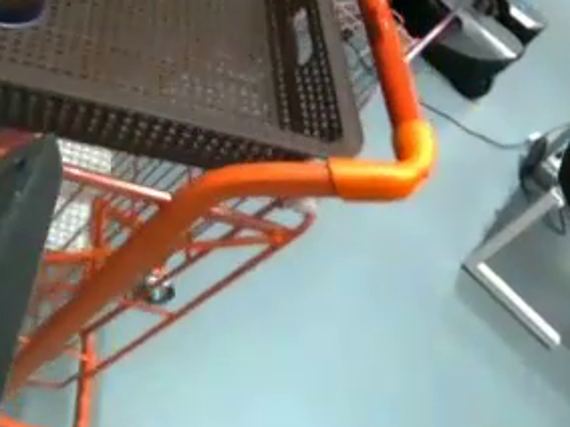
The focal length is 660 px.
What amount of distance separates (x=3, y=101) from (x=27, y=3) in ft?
0.463

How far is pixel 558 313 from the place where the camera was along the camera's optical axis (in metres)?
1.967

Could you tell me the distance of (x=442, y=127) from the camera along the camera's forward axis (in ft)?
7.235

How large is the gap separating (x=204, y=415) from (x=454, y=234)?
3.172ft

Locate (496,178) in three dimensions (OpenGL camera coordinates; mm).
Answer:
(693, 120, -2196)

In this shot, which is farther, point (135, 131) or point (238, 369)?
point (238, 369)

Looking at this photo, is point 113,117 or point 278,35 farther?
point 278,35

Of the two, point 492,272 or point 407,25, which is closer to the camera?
point 492,272

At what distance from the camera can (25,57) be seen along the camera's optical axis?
1.701 ft

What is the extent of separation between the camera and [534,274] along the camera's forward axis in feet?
6.565

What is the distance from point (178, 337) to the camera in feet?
4.452

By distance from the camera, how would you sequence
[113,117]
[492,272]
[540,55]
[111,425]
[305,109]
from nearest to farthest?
[113,117] → [305,109] → [111,425] → [492,272] → [540,55]

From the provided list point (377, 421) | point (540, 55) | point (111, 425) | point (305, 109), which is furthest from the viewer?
point (540, 55)

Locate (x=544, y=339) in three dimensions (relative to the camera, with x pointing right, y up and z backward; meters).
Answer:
(0.710, -0.340, -1.859)

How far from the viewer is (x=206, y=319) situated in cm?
140.6

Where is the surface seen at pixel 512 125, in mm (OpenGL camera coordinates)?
(826, 323, -2421)

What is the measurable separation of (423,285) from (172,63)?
1313 mm

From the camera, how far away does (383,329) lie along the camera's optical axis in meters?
1.628

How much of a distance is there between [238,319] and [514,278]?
909 millimetres

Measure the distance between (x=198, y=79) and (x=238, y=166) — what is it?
0.157 meters

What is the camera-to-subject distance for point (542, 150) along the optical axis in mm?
2338

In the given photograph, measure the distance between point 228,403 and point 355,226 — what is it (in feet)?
2.068

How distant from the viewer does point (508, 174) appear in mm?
2243
